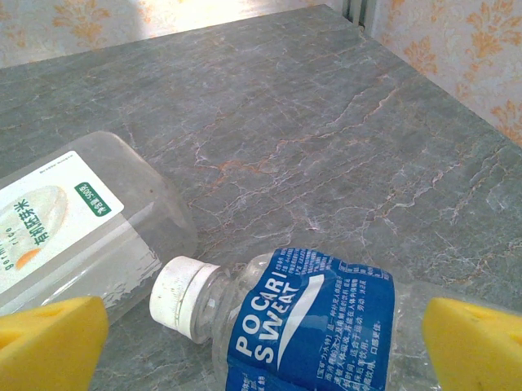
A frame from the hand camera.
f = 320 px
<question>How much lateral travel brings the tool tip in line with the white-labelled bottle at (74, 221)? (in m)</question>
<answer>Left 0.085 metres.</answer>
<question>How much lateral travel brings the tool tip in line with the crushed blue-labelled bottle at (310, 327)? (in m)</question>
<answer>Right 0.014 metres.</answer>
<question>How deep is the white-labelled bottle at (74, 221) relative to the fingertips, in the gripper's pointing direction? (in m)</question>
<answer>0.053 metres.</answer>
